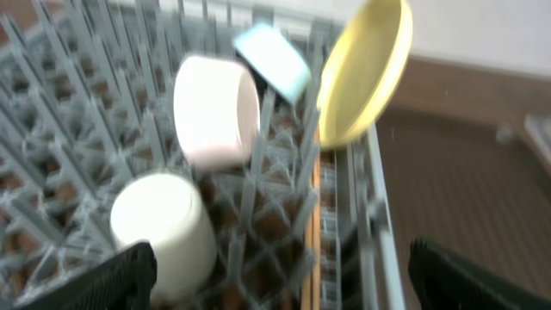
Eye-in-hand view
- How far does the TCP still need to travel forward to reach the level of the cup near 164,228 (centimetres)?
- Roughly 6.6 cm
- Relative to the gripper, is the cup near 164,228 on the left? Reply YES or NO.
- YES
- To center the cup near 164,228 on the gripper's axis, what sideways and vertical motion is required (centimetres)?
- Left by 7.1 cm, then down by 4.6 cm
